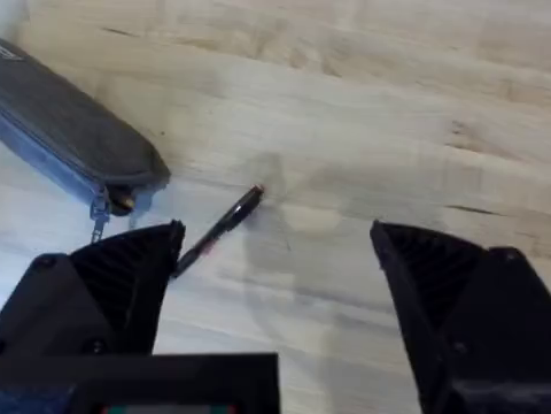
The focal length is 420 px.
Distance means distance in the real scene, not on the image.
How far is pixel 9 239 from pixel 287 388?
0.334 meters

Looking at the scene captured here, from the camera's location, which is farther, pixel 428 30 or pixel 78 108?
pixel 428 30

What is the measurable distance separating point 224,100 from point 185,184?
0.096m

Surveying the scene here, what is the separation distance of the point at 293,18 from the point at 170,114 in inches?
6.31

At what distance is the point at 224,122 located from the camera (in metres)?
0.434

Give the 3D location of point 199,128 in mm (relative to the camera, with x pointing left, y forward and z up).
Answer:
(79, 435, 82)

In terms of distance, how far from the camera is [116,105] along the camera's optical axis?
43.7cm

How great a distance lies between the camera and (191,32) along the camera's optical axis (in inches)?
16.99

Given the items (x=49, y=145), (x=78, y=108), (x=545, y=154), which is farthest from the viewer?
(x=545, y=154)

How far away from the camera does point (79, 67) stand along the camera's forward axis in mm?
437

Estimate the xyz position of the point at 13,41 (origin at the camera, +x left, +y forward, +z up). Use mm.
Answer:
(276, 438, 174)

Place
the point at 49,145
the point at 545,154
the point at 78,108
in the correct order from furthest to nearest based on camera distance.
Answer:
the point at 545,154
the point at 78,108
the point at 49,145

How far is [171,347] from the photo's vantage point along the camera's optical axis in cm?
44.6

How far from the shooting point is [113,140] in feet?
1.275

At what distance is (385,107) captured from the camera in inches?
16.85

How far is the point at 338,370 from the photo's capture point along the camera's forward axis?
0.440 meters

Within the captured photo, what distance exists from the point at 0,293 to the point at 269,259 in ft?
0.954

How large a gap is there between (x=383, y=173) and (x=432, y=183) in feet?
0.163

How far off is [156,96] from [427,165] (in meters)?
0.288

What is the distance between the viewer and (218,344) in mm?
444

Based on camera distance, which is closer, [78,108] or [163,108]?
[78,108]

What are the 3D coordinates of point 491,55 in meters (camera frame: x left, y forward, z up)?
(-0.219, 0.423, 0.153)

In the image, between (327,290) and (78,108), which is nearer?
(78,108)
